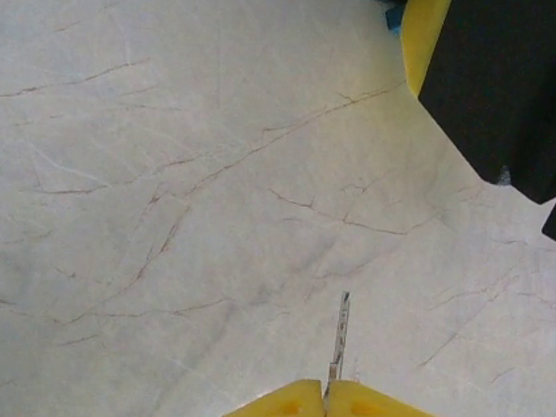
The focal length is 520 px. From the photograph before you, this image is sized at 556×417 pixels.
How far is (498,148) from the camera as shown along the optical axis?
133 millimetres

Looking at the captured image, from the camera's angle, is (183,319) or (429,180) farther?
(429,180)

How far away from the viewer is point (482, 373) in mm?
212

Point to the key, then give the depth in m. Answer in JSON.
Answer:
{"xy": [339, 339], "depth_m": 0.165}

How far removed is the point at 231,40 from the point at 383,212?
0.251 ft

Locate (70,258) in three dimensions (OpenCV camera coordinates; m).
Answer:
(-0.046, 0.011, 0.119)

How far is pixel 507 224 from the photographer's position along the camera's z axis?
227 mm

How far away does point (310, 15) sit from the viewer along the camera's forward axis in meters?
0.162

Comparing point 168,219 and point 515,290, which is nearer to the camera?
point 168,219

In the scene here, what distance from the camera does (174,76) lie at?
0.443 feet

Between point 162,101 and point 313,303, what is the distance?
7.4 centimetres

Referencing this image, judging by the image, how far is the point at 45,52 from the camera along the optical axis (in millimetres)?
118

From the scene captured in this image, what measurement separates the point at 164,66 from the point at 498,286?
0.168 m

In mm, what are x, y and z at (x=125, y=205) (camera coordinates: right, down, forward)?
(-36, -1, 127)

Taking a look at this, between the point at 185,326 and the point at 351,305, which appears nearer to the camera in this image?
the point at 185,326

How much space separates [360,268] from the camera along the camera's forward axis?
0.563ft

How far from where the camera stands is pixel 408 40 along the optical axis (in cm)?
15.8

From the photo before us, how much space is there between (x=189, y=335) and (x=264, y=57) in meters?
0.080
